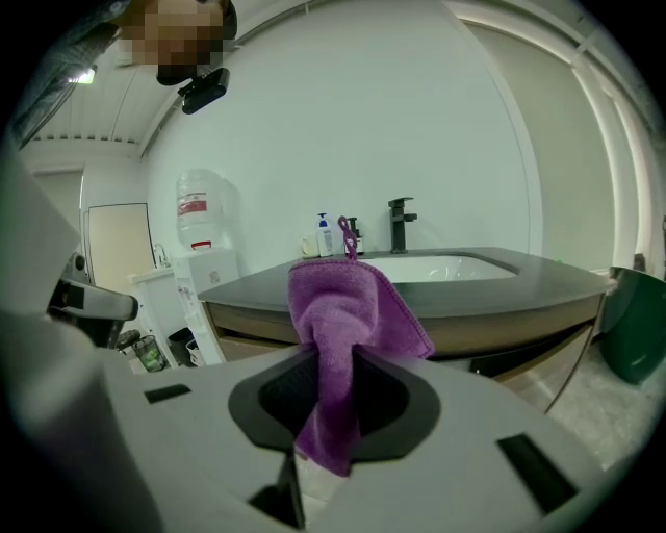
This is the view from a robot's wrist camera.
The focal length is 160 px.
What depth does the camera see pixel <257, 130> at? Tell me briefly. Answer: It's about 66.5 centimetres away.
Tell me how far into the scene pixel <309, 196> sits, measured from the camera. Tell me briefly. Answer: Looks like 65.8 centimetres.
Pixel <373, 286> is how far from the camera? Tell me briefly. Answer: Maybe 10.5 centimetres.
